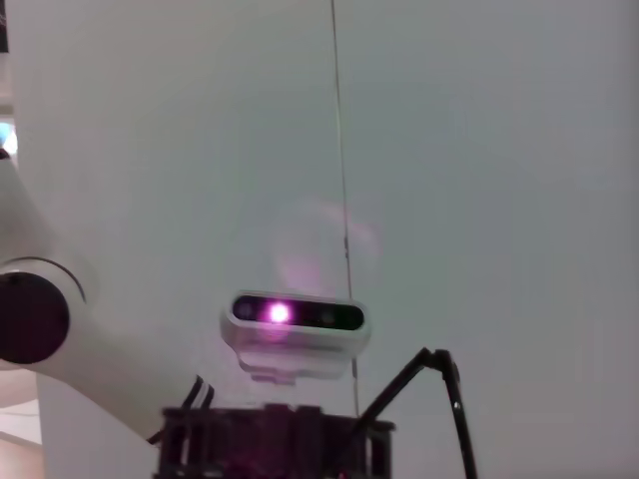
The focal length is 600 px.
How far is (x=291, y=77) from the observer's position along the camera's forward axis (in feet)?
2.485

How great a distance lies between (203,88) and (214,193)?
0.131 meters

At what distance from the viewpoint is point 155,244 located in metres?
0.777

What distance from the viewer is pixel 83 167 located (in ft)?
2.528

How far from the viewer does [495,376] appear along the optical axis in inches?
31.04

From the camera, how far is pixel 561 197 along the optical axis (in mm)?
769

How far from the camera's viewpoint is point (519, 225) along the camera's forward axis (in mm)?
773

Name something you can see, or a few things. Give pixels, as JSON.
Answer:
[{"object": "glasses", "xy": [453, 400]}]

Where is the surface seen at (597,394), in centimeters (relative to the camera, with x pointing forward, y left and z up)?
(78.7, -35.0, -19.8)

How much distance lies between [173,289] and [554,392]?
20.09 inches

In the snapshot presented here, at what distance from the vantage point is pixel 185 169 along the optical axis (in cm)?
76.9

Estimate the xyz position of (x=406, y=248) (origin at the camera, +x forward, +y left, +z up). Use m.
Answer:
(0.777, -0.104, -0.010)

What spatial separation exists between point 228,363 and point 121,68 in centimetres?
39.7

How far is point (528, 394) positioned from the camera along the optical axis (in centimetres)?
78.9

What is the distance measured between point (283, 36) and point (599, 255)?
0.485 metres
